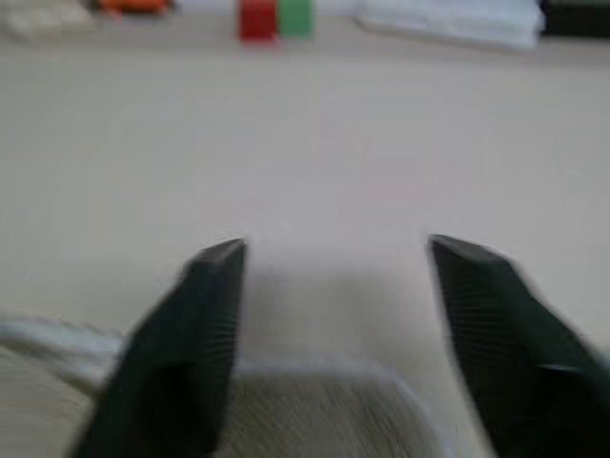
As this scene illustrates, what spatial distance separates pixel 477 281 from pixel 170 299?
6.0 cm

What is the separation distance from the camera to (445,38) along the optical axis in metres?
0.421

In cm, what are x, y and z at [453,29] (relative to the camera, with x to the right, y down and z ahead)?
(16.9, -22.1, 41.2)

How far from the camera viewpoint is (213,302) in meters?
0.071

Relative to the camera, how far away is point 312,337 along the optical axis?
0.403 feet

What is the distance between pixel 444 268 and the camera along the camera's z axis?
3.68 inches

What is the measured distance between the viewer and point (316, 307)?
132 millimetres

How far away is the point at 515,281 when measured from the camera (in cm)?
7.2

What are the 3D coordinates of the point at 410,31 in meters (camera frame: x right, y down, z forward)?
(0.127, -0.229, 0.432)

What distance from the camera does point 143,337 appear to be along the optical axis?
0.214 ft

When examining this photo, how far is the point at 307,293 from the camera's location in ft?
0.449

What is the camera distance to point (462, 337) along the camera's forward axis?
3.21 inches

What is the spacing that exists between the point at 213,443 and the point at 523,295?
0.213 feet

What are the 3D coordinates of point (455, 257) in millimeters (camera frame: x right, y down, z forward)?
(36, 7, 87)
